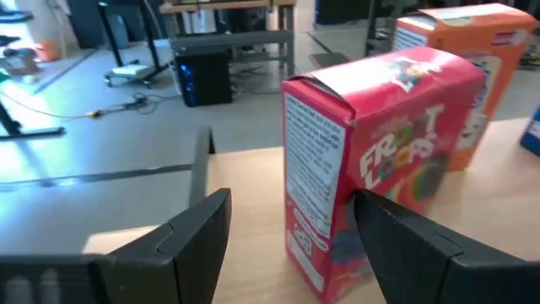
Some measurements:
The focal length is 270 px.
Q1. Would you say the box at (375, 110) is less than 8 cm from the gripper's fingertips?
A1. yes

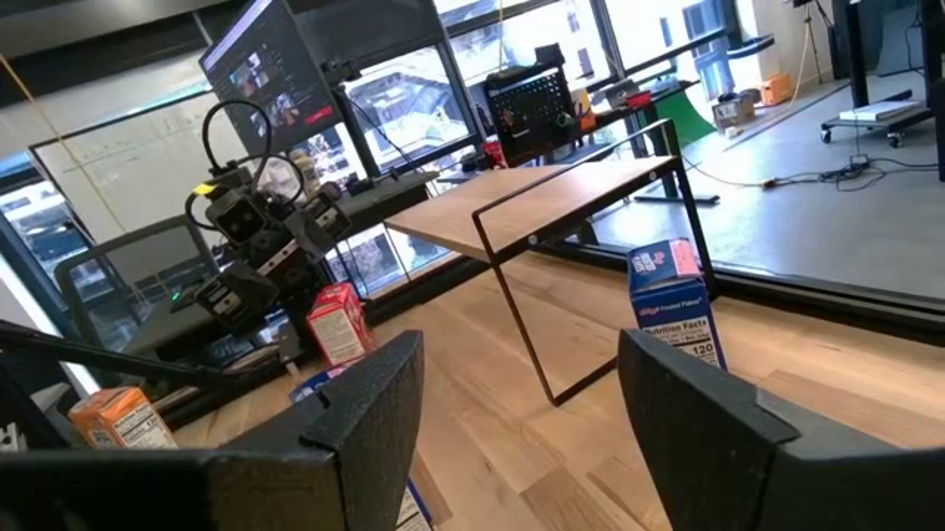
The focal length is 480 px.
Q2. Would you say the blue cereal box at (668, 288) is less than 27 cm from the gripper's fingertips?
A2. yes

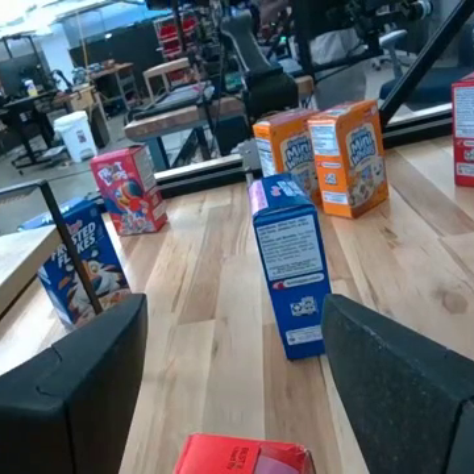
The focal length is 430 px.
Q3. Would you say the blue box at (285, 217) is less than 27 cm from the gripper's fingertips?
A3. yes

